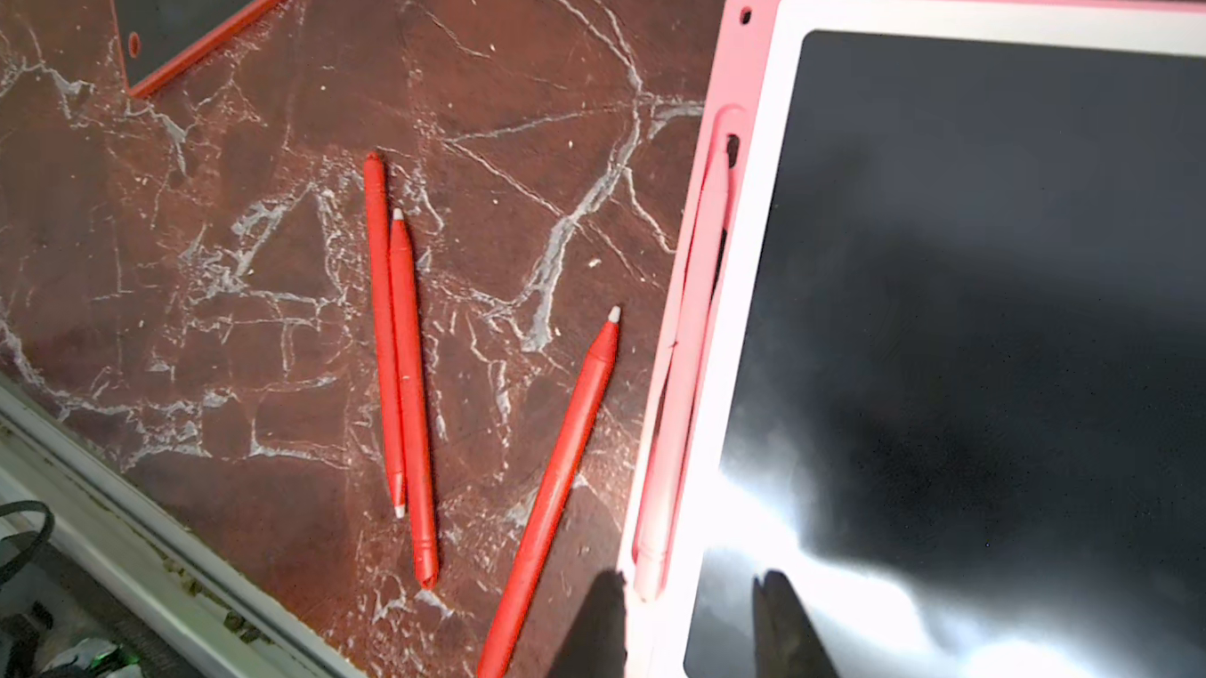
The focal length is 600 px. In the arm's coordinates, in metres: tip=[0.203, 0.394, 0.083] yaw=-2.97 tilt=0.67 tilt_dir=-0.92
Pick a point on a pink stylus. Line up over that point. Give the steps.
Pink stylus: pixel (689, 364)
Where the gripper would land: (774, 500)
Error right in the image ≈ -0.023 m
Error up in the image ≈ 0.032 m
Image right, in the arm's axes = (cos(yaw), sin(yaw)) = (cos(-2.97), sin(-2.97)) = (-0.985, -0.171)
Image up, in the arm's axes = (-sin(yaw), cos(yaw)) = (0.171, -0.985)
Move = error right * image right + error up * image up = -0.023 * (-0.985, -0.171) + 0.032 * (0.171, -0.985) = (0.028, -0.028) m
New position = tip + move = (0.203, 0.394) + (0.028, -0.028) = (0.231, 0.366) m
Length of the move = sqrt(0.028^2 + (-0.028)^2) = 0.040 m
Lined up before the move (within 0.02 m)? 0.040 >= 0.02, so no
